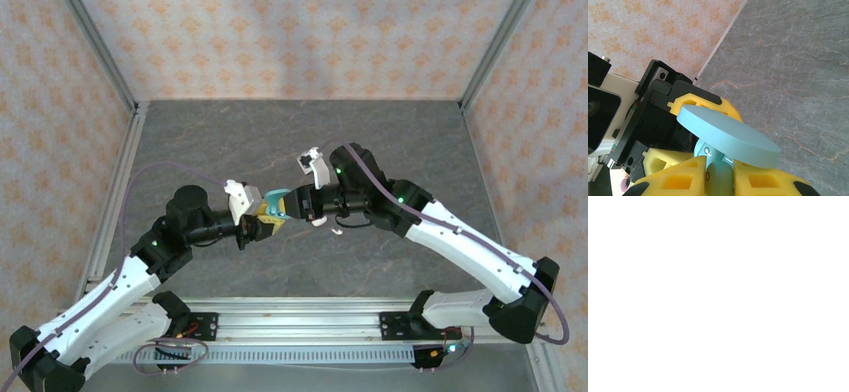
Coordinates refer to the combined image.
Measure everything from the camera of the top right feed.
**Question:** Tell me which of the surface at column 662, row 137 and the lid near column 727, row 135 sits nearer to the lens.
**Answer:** lid near column 727, row 135

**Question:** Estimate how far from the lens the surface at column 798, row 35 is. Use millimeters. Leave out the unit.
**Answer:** 417

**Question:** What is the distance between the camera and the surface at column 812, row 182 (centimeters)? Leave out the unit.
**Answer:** 30.6

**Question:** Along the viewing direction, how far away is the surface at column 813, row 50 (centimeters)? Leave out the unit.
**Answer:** 38.0

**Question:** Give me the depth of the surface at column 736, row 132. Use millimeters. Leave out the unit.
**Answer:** 75

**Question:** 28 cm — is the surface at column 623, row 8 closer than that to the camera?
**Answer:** no

